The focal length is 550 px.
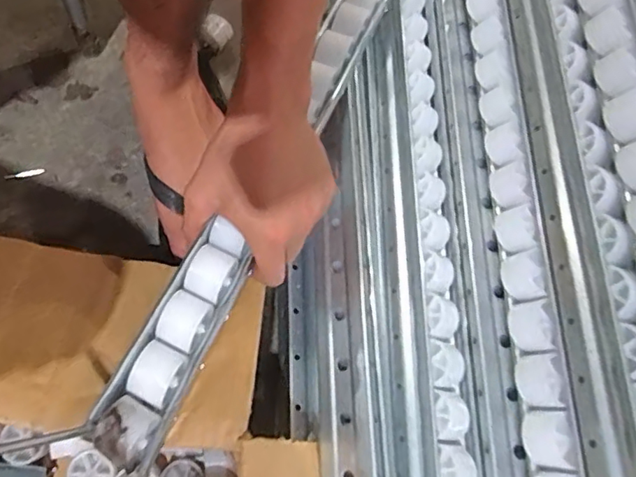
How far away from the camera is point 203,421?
0.364 metres

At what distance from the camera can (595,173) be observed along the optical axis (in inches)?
16.08

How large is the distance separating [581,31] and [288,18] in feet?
0.800

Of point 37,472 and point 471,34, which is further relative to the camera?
point 471,34

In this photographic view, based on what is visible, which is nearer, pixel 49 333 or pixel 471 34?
pixel 49 333

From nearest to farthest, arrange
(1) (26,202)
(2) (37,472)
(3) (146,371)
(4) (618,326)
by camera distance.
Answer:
(3) (146,371)
(4) (618,326)
(2) (37,472)
(1) (26,202)

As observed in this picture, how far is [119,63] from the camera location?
1.838ft

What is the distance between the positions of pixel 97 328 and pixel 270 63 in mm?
227

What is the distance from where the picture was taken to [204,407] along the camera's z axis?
1.207 ft

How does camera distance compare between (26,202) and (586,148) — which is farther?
(26,202)

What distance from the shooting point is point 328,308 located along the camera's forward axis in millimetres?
438

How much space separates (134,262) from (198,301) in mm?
99

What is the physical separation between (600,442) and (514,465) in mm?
67

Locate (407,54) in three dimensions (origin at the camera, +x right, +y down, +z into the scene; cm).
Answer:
(8.5, -18.1, 53.3)

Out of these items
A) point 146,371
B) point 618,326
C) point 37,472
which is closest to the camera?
point 146,371

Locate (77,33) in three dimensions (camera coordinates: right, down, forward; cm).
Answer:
(-24.0, -20.3, 50.3)

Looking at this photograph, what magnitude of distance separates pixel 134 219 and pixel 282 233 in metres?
0.210

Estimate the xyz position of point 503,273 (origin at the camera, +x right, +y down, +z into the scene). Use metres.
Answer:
(0.137, 0.024, 0.445)

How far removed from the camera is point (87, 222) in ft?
1.640

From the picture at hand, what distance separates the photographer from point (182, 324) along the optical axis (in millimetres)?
357

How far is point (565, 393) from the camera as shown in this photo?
0.395 meters

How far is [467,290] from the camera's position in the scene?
1.489 ft

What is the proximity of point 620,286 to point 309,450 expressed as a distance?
0.761 feet
